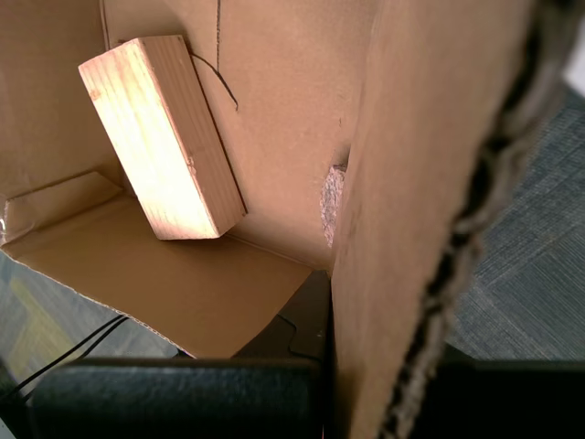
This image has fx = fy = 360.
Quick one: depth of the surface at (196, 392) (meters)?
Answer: 0.035
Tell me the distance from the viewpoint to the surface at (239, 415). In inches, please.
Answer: 1.4
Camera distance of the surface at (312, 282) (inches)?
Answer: 3.7
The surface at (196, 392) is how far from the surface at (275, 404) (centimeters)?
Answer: 0.8
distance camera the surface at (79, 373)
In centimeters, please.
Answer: 3.4
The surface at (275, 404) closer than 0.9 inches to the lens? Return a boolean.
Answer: False
